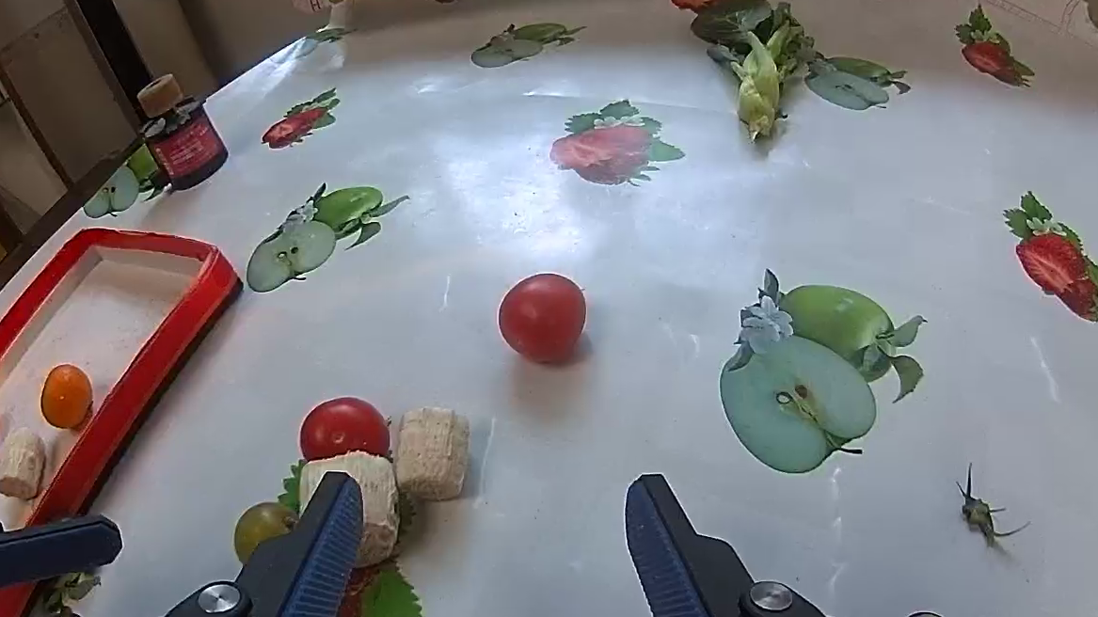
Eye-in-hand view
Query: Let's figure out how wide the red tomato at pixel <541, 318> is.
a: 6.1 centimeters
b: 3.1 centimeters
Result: b
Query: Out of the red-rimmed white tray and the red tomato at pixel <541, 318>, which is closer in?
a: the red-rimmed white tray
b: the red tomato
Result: b
